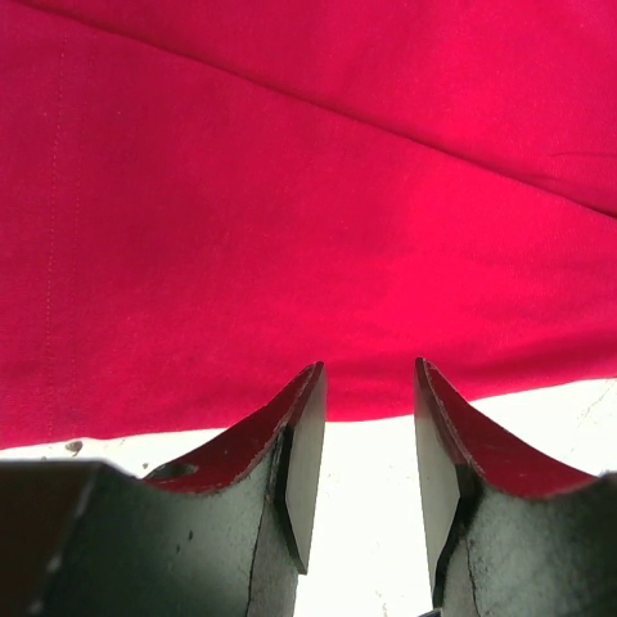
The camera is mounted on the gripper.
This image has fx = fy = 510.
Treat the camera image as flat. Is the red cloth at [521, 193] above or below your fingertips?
In the camera image, the red cloth at [521, 193] is above the fingertips.

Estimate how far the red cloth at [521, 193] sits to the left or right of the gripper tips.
The off-center distance of the red cloth from the gripper centerline is 7.0 cm to the right.

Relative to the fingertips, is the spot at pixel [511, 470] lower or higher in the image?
In the image, the spot at pixel [511, 470] appears lower than the fingertips.

